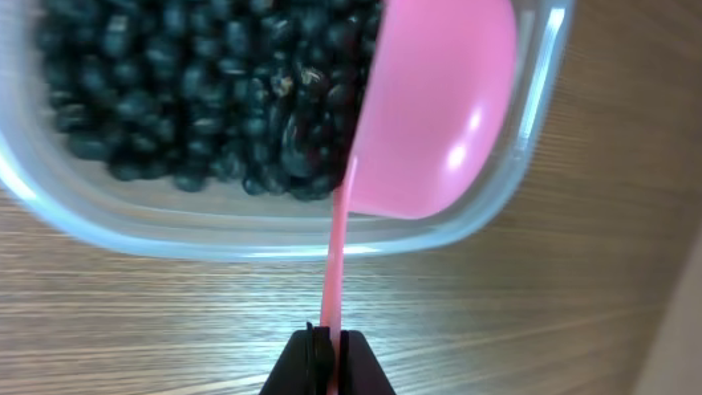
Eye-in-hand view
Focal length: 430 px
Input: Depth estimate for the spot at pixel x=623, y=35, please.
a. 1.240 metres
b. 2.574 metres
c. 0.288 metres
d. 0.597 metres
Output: c. 0.288 metres
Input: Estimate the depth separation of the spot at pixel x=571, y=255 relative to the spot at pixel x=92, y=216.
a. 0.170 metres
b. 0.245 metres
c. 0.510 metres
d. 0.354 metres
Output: b. 0.245 metres
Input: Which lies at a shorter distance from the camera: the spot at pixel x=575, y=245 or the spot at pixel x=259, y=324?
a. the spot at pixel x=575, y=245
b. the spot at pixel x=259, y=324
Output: b. the spot at pixel x=259, y=324
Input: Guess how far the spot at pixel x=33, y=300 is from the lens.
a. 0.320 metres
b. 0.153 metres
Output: b. 0.153 metres
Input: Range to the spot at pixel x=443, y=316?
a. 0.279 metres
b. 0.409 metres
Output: a. 0.279 metres
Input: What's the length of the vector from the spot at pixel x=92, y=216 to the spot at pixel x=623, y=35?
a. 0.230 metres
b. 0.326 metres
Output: b. 0.326 metres
